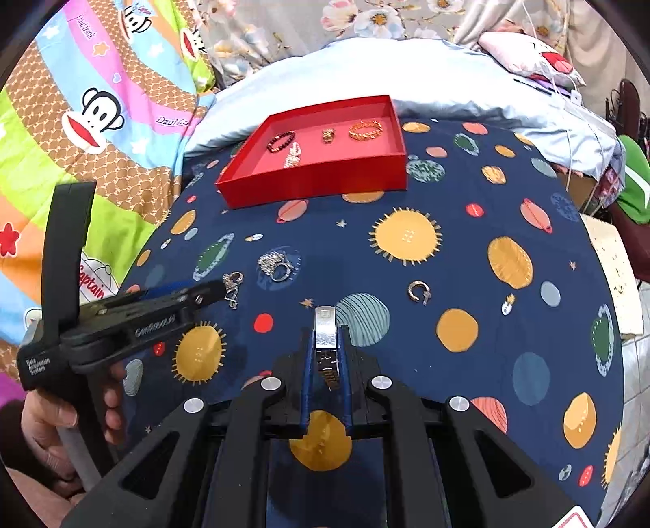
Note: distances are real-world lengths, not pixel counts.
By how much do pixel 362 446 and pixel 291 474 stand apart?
5.8 cm

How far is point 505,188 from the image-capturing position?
244mm

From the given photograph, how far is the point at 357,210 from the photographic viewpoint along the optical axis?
27.3 centimetres

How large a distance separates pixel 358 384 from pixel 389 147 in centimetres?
35.1

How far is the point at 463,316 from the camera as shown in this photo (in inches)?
7.09

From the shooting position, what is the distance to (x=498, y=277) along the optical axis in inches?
7.42

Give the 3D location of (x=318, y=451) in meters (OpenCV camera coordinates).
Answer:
(-0.006, 0.128, 0.148)

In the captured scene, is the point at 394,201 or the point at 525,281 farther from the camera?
the point at 394,201

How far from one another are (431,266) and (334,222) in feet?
0.37

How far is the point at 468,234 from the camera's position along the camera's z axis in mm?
221

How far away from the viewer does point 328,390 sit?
177 millimetres

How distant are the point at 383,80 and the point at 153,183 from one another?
1.970ft

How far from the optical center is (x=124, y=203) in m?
0.40

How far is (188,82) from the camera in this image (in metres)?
0.60

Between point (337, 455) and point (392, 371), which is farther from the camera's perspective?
point (392, 371)

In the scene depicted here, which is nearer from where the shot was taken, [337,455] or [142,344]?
[142,344]

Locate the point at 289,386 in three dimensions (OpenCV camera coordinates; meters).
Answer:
(-0.013, 0.039, 0.081)
